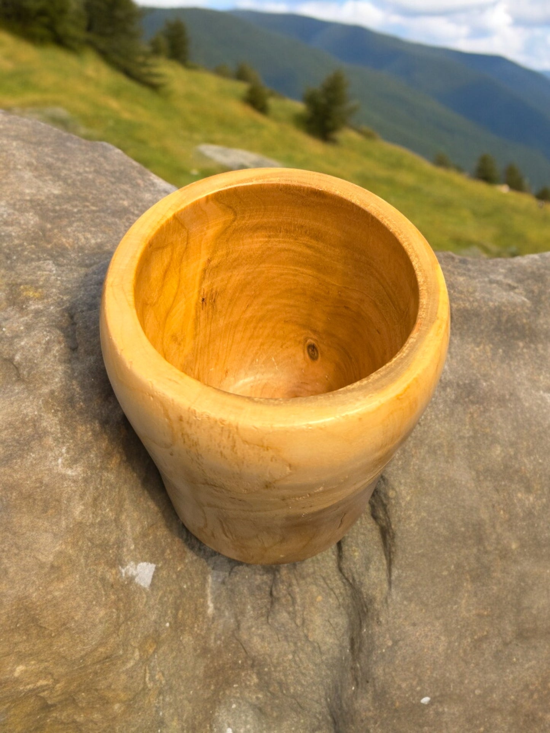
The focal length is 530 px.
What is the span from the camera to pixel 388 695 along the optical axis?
5.46 feet

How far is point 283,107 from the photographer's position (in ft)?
65.2

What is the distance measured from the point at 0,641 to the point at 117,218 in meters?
1.46

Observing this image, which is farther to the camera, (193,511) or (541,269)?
(541,269)

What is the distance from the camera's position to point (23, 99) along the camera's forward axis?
9.69 metres

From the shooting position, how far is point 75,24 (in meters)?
14.3

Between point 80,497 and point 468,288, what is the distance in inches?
64.6

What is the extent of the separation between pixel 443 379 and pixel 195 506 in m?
1.06

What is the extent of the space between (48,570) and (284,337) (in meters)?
1.14

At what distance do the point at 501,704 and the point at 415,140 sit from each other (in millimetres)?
81525

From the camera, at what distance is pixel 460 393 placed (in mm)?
1924

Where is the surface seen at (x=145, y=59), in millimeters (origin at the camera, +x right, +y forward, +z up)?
(-3898, 15852, 9213)

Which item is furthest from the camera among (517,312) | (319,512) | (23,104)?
(23,104)

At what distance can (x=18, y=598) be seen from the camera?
130 cm

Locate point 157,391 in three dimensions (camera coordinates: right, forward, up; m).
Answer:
(-0.23, 1.02, -0.05)

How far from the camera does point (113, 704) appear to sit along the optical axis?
1.54 meters

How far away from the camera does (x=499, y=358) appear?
2016mm

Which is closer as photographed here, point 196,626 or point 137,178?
point 196,626

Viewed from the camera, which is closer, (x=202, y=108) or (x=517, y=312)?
(x=517, y=312)

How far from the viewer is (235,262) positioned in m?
1.79

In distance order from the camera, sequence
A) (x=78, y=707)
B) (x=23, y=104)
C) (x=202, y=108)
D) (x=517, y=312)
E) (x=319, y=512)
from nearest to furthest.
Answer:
1. (x=319, y=512)
2. (x=78, y=707)
3. (x=517, y=312)
4. (x=23, y=104)
5. (x=202, y=108)

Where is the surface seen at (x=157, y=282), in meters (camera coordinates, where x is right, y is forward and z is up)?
(-0.33, 1.48, 0.24)

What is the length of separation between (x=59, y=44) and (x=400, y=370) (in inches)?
663
